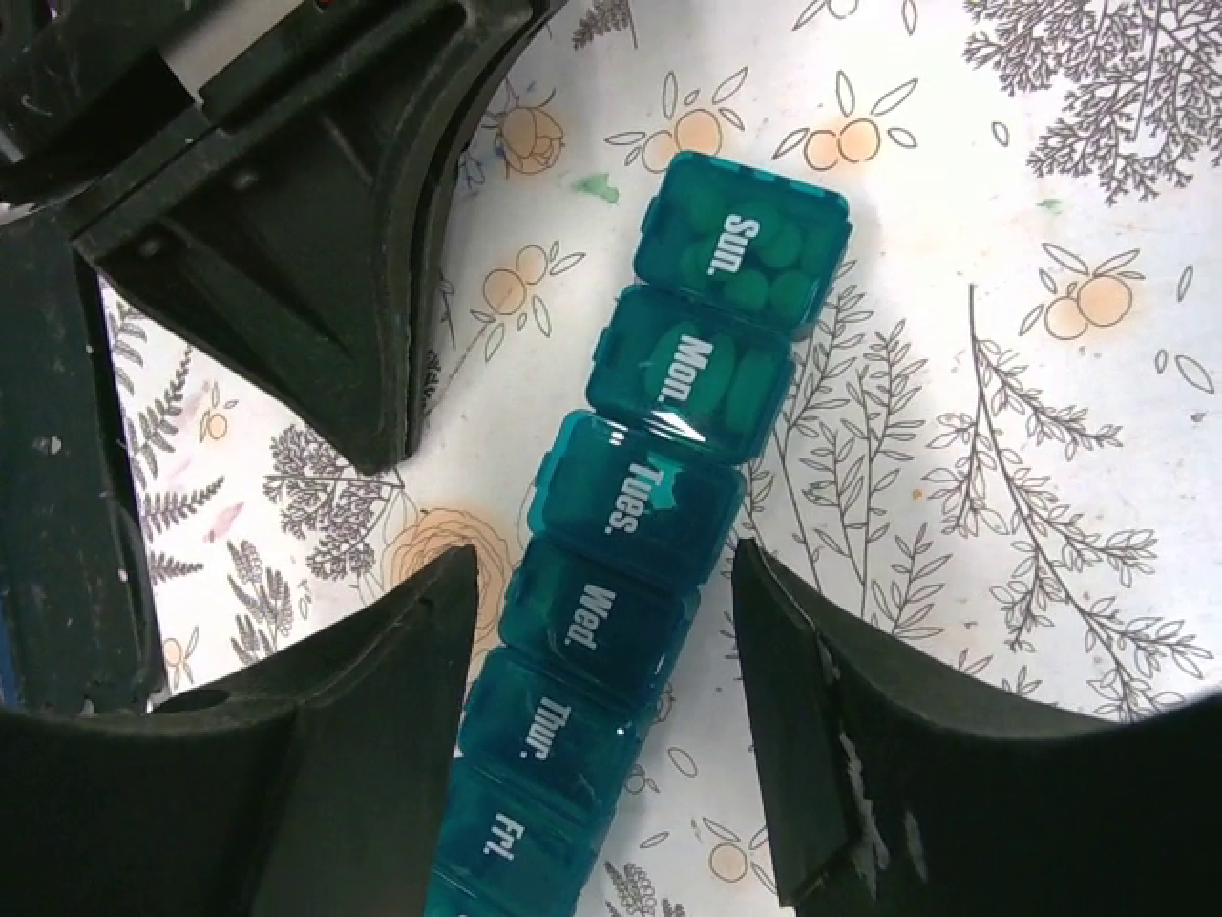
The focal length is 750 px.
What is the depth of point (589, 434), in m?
0.16
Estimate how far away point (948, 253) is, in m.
0.16
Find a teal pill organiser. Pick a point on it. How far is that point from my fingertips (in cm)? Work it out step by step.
Where the fingertips would meet: at (604, 563), depth ≈ 14.9 cm
Teal pill organiser: at (701, 381), depth ≈ 15.4 cm
Ahead = object depth − fingertip depth = 15.4 − 14.9 = 0.5 cm
Right of the fingertips ≈ 2.0 cm
Down from the fingertips ≈ -3.7 cm
Total distance = √(ahead² + right² + down²) = √(0.5² + 2.0² + (-3.7)²) = 4.2 cm
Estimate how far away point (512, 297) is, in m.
0.19
